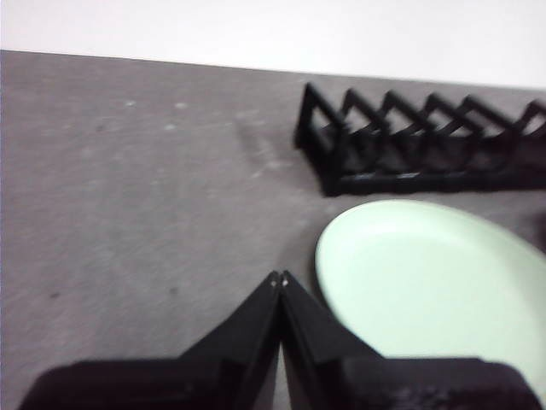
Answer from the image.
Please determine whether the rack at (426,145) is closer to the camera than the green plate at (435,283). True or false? False
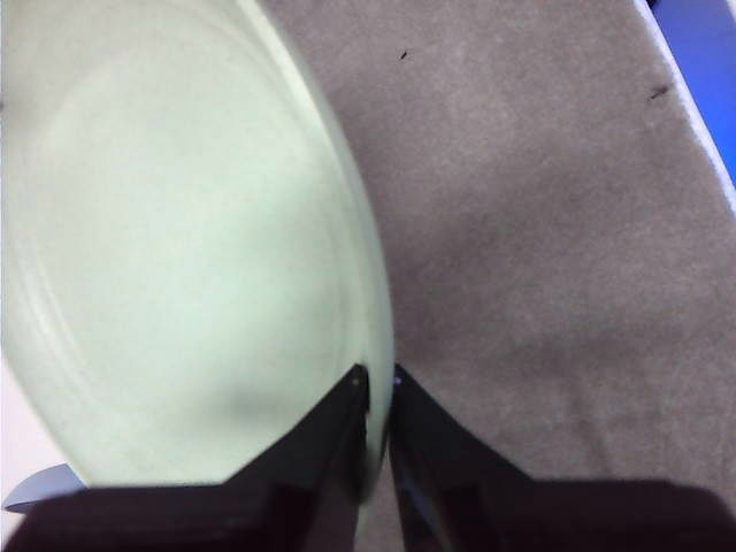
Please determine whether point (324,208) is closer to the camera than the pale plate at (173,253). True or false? True
